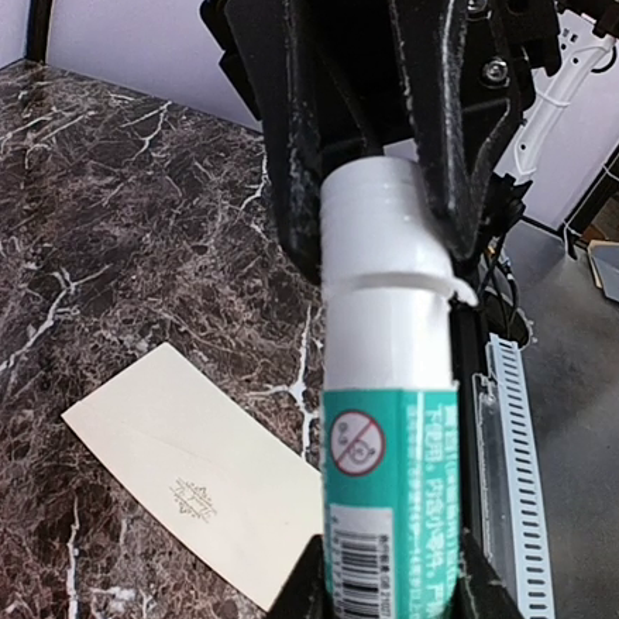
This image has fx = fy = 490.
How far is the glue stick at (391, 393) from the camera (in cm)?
7.8
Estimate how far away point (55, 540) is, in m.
0.227
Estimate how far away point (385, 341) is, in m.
0.072
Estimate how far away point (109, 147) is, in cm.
51.1
